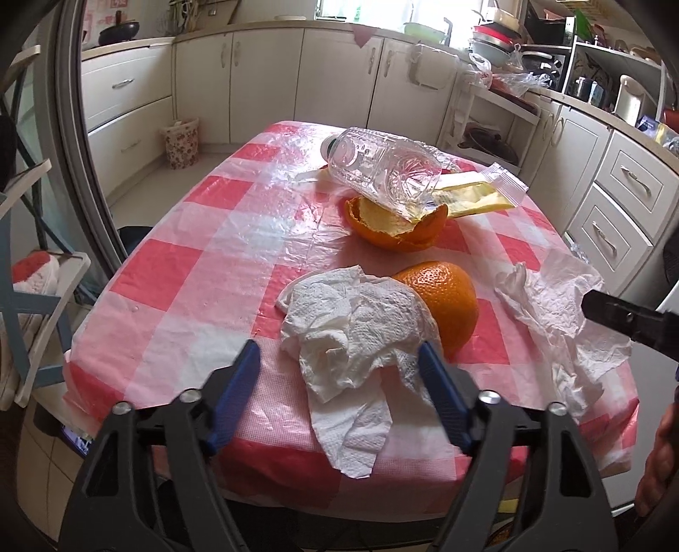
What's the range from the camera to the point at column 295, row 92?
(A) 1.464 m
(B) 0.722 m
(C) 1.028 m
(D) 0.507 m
C
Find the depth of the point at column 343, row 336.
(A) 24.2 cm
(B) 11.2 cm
B
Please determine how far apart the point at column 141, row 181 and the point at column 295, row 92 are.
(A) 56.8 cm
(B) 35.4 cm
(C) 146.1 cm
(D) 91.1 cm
D
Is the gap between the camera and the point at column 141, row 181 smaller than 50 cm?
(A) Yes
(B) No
B
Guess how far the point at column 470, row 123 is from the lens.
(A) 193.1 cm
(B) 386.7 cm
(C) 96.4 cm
C
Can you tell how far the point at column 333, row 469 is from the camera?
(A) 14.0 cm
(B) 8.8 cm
B
